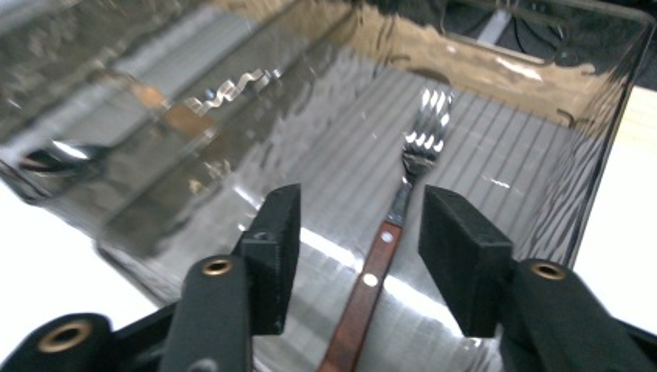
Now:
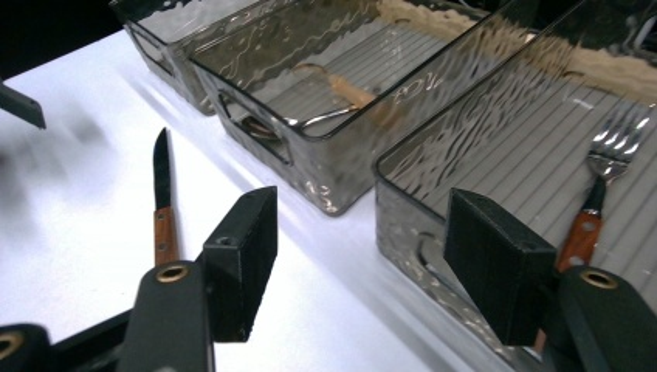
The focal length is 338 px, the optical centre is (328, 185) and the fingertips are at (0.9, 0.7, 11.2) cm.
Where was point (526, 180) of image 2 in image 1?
[343, 187]
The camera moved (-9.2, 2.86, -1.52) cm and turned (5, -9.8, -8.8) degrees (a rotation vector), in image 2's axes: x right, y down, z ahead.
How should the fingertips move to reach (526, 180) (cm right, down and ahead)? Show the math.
Same point in image 1: (343, 187)
Lens distortion: small
Without the rotation = (343, 187) rotated by (-5, 9.8, 8.8) degrees = (399, 224)
Parallax in x = 399 - 526 = -127 px
Pixels from centre = 399 - 328 = 71 px
Depth = (focal length * move right - pixels from centre * move ahead) / parallax = (338 * (-9.2) - 71 * (-1.52)) / (-127) = (-3109.6 - (-107.92)) / (-127) = -3001.68 / (-127) = 23.6 cm
Right of the camera = (x - centre x) * depth / focal length = (526 - 328) * 23.6 / 338 = 13.8 cm
Down from the camera = (y - centre y) * depth / focal length = (180 - 185) * 23.6 / 338 = -0.3 cm
From the fingertips = (right, down, depth) - fingertips = (13.8, -0.3, 23.6) - (0.9, 0.7, 11.2) = (12.9, -1.0, 12.4) cm
Between the fingers? no
